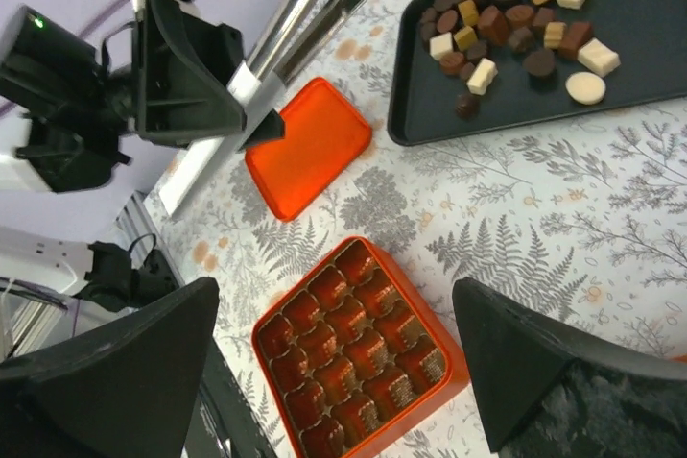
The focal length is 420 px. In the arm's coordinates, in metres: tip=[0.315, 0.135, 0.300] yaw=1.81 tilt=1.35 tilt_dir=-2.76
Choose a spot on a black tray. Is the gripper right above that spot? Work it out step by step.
Black tray: pixel (674, 38)
Going straight down, the gripper lands at: (518, 371)
Gap right in the image: about 0.195 m
Gap up in the image: about 0.287 m
Image right, in the arm's axes = (cos(yaw), sin(yaw)) = (cos(1.81), sin(1.81)) = (-0.237, 0.972)
Image up, in the arm's axes = (-sin(yaw), cos(yaw)) = (-0.972, -0.237)
Move = gap right * image right + gap up * image up = 0.195 * (-0.237, 0.972) + 0.287 * (-0.972, -0.237) = (-0.325, 0.122) m
Target = tip + move = (0.315, 0.135) + (-0.325, 0.122) = (-0.010, 0.257) m
Distance to move = sqrt((-0.325)^2 + 0.122^2) = 0.347 m
Lined up (within 0.02 m)? 0.347 >= 0.02, so no
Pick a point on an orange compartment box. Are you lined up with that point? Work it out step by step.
Orange compartment box: pixel (360, 355)
Going straight down, the gripper lands at: (518, 371)
Gap right in the image: about -0.141 m
Gap up in the image: about 0.021 m
Image right, in the arm's axes = (cos(yaw), sin(yaw)) = (cos(1.81), sin(1.81)) = (-0.237, 0.972)
Image up, in the arm's axes = (-sin(yaw), cos(yaw)) = (-0.972, -0.237)
Move = gap right * image right + gap up * image up = -0.141 * (-0.237, 0.972) + 0.021 * (-0.972, -0.237) = (0.013, -0.142) m
Target = tip + move = (0.315, 0.135) + (0.013, -0.142) = (0.328, -0.007) m
Distance to move = sqrt(0.013^2 + (-0.142)^2) = 0.143 m
Lined up (within 0.02 m)? 0.143 >= 0.02, so no
